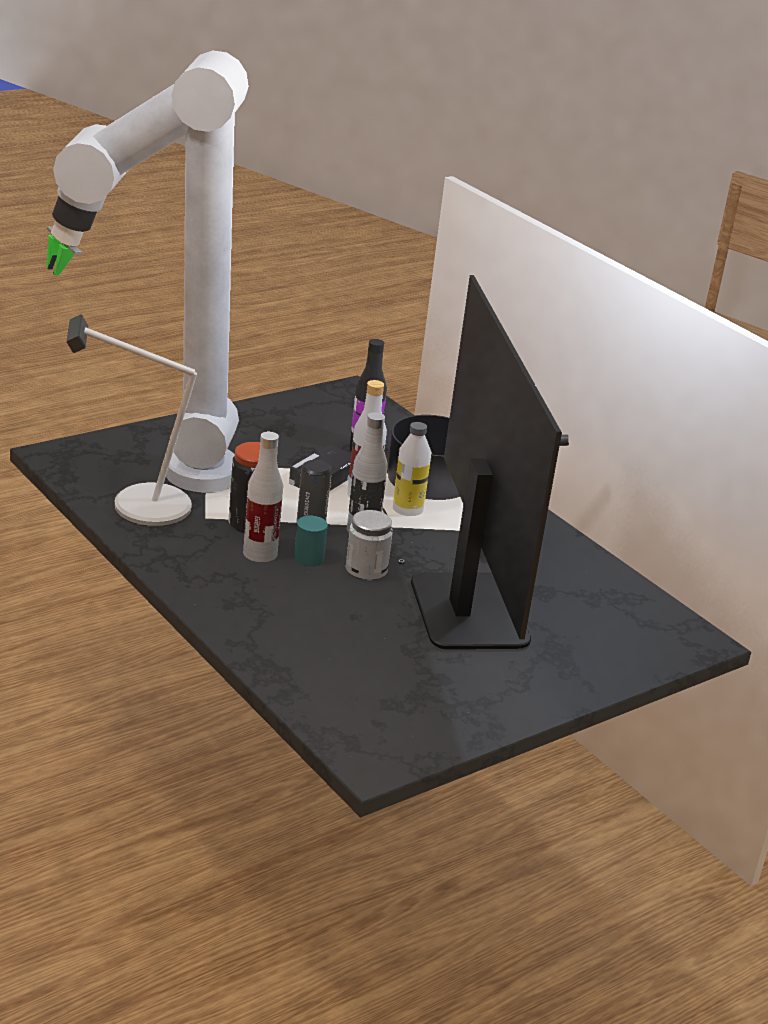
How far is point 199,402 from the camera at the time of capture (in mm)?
2940

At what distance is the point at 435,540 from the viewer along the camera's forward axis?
294.6 cm

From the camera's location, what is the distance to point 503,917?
2.987m

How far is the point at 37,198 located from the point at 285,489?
10.760ft

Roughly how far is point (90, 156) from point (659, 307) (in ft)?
3.456

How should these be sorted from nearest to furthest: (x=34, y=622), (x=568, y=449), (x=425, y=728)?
(x=425, y=728) < (x=568, y=449) < (x=34, y=622)

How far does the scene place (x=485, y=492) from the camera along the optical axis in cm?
260.3

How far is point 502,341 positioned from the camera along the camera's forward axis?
254.4cm

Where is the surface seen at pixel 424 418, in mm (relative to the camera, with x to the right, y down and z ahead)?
(79, -182, 3169)

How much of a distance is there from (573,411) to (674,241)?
2.380m

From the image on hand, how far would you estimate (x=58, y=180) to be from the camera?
2761 millimetres

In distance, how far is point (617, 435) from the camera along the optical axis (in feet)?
10.366

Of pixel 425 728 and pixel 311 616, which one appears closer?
pixel 425 728

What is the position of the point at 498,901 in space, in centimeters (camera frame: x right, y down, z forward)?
(21.2, 72.2, 302.2)

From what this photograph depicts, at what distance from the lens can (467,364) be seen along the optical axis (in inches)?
108.59

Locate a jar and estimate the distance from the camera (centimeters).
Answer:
(369, 545), 276.3 centimeters

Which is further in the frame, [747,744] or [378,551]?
[747,744]

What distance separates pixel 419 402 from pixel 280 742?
83.6 centimetres
